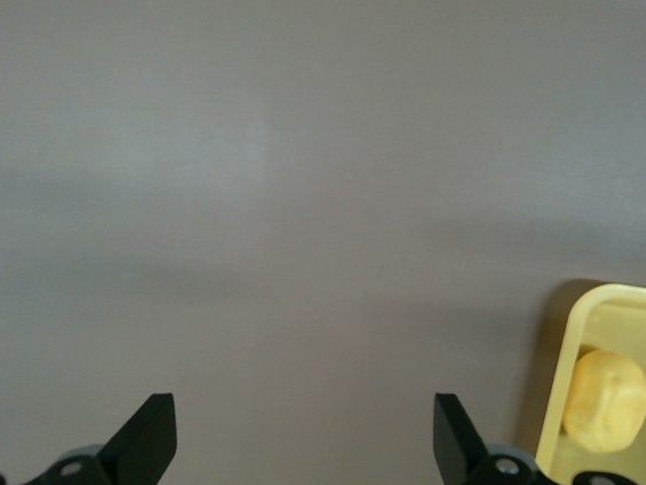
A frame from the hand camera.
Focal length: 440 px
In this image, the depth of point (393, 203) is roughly 41.5 cm.
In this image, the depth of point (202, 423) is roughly 46.6 cm.
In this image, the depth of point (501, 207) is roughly 40.3 cm.
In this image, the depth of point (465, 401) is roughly 42.5 cm.
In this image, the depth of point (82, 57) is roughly 44.4 cm.
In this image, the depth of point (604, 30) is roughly 37.6 cm.
